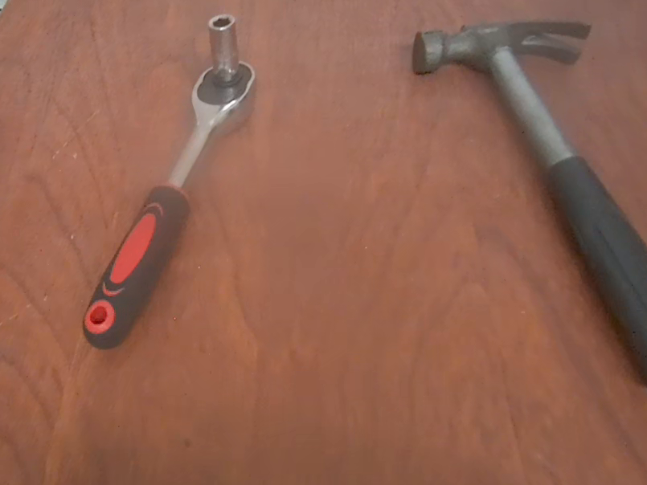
Tell me which of pixel (362, 253) and pixel (503, 432) is more distant from the lens.
Options: pixel (362, 253) | pixel (503, 432)
pixel (362, 253)
In this picture, how far from the camera is pixel (174, 33)?
Options: 12 inches | 19 inches | 8 inches
12 inches
Compare pixel (369, 83) with pixel (224, 242): which one is closer to the camera?
Options: pixel (369, 83) | pixel (224, 242)
pixel (224, 242)
How far from the camera would you say pixel (288, 78) is?
Options: 4 inches | 7 inches | 11 inches | 2 inches
11 inches
How far does the camera sit from pixel (429, 121)?
Options: 2 inches | 1 inch | 5 inches | 10 inches
10 inches
Estimate how far pixel (369, 83) lies from pixel (362, 253) in the physical scene.
Options: 2 inches | 4 inches
4 inches
